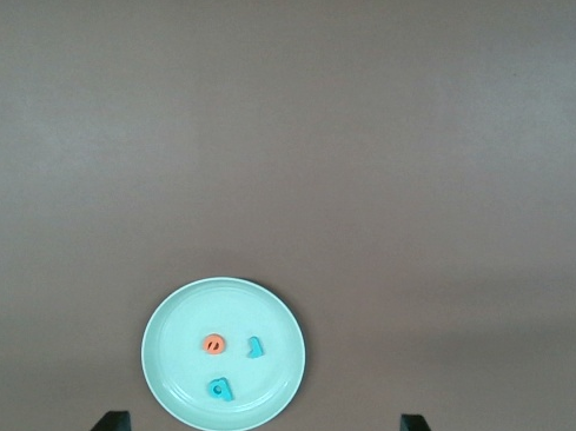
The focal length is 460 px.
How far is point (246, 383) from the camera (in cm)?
58.0
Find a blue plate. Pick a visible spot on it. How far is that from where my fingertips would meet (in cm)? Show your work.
Where the fingertips would meet: pixel (269, 424), depth: about 16.4 cm
Blue plate: pixel (230, 391), depth: about 57.9 cm
Ahead = object depth - fingertip depth = 57.9 - 16.4 = 41.5 cm
Right of the fingertips: about -7.8 cm
Down from the fingertips: about 11.0 cm
Straight-line distance = sqrt(ahead^2 + right^2 + down^2) = sqrt(41.5^2 + (-7.8)^2 + 11.0^2) = 43.6 cm
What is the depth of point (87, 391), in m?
0.59
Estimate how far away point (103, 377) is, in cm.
58.5
